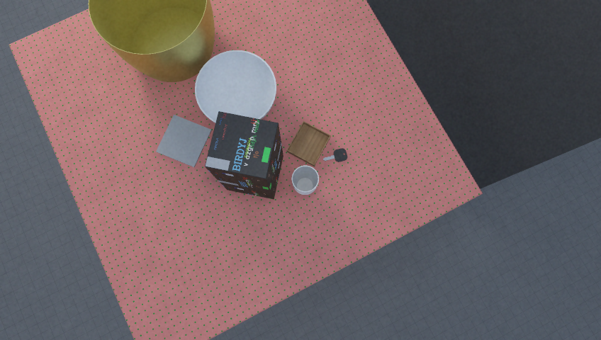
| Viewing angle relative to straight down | 12 deg |
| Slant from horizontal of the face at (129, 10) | 80 deg |
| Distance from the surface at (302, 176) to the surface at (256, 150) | 9.0 inches |
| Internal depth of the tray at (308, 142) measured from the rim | 0.5 inches |
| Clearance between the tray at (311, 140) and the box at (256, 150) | 0.4 inches |
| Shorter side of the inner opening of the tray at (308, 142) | 2.4 inches |
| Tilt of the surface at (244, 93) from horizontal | 0 deg |
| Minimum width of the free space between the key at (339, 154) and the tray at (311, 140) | 0.3 inches |
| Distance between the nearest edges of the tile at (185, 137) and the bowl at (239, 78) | 1.2 inches |
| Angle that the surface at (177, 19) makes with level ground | 0 deg |
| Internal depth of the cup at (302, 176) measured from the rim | 3.0 inches |
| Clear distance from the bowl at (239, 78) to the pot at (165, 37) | 0.5 inches |
